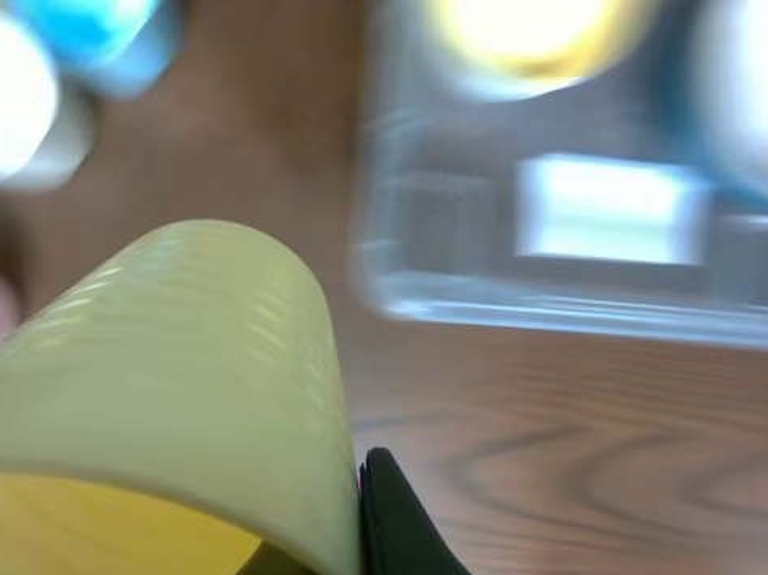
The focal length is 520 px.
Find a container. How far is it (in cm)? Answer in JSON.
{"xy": [550, 224], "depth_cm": 38.0}
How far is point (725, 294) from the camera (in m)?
0.395
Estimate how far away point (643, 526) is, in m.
0.401
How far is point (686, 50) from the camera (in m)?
0.361
